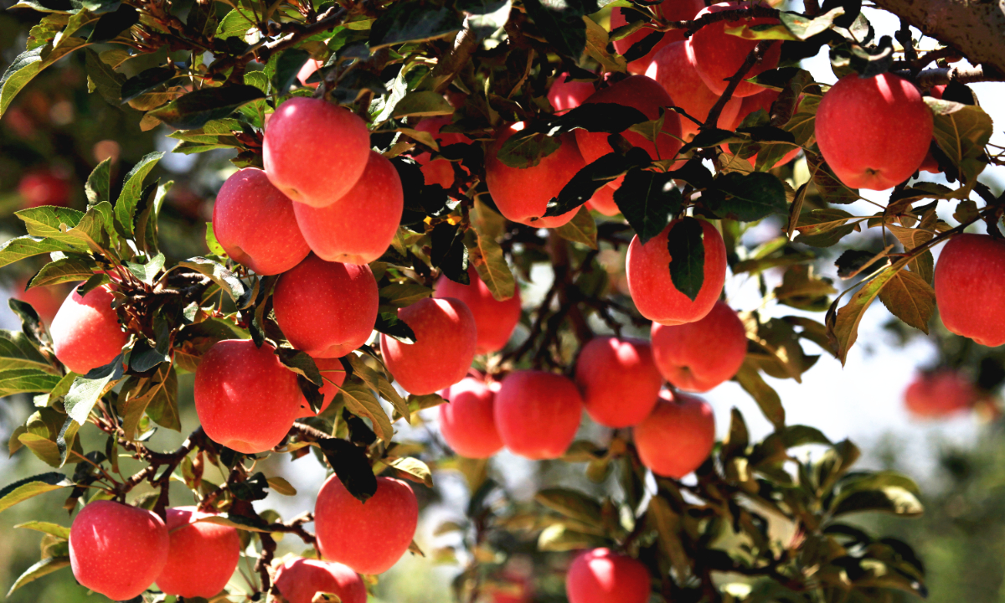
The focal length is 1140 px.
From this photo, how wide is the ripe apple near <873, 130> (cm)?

7.7

